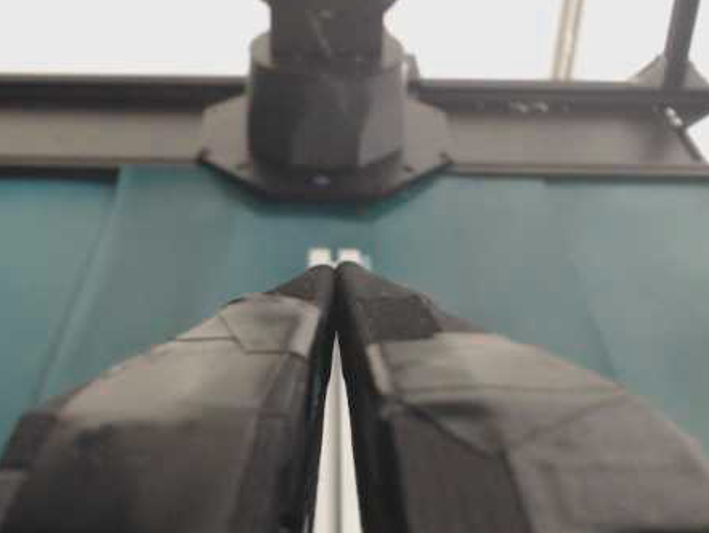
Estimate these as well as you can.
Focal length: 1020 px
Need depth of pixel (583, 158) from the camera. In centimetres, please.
It's 74.7 cm away.
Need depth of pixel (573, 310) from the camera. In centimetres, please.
It's 58.5 cm away.
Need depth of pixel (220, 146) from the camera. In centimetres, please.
It's 70.2 cm away.
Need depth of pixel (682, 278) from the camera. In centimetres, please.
It's 62.5 cm away.
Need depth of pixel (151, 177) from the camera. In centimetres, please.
It's 69.6 cm away.
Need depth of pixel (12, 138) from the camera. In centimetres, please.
It's 72.3 cm away.
